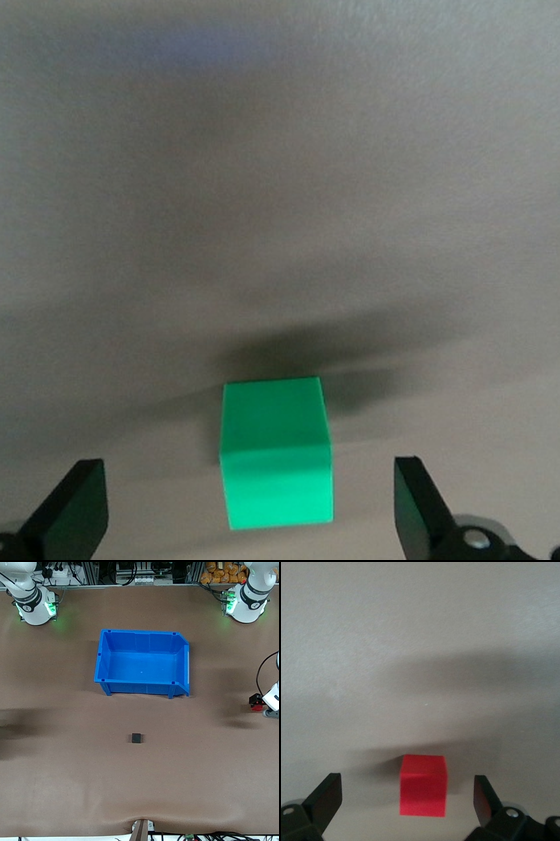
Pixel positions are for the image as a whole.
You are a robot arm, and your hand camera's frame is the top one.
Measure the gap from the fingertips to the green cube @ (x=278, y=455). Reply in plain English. Distance from the claw tips to the green cube @ (x=278, y=455) is estimated at 1.2 cm.
